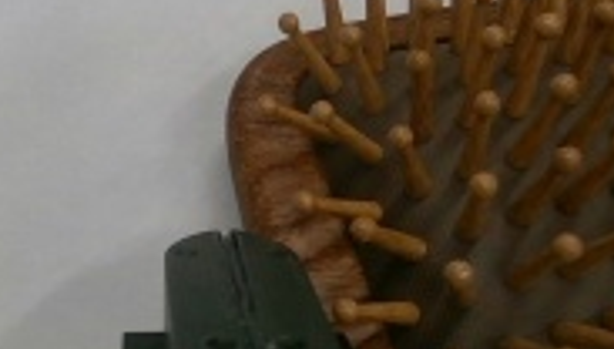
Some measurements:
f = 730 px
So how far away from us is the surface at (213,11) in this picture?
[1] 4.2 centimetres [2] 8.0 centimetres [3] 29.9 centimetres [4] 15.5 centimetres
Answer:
[4]
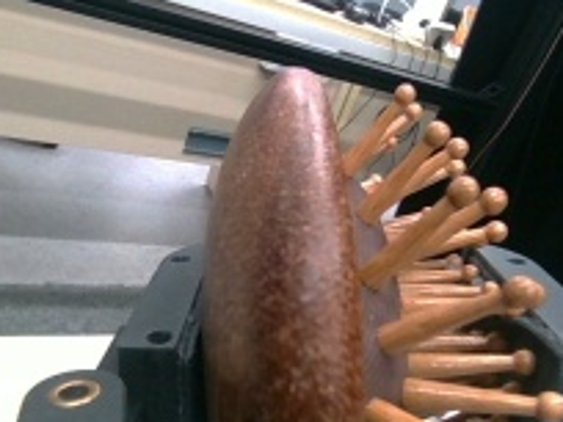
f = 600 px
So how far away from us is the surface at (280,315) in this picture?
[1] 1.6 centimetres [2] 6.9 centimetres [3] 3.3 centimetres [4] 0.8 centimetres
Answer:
[2]
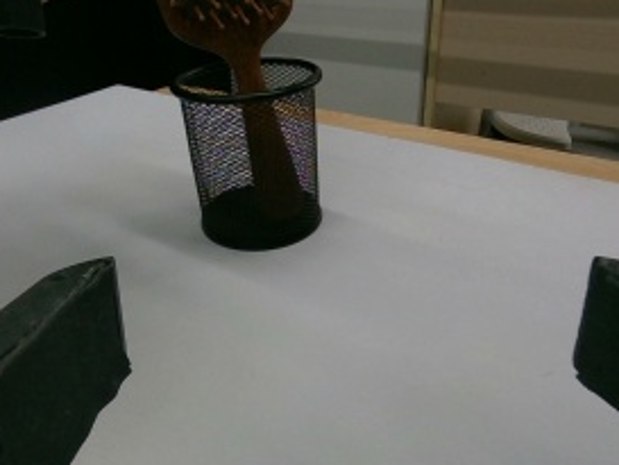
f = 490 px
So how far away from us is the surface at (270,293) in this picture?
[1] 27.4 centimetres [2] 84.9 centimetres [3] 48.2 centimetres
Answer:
[1]
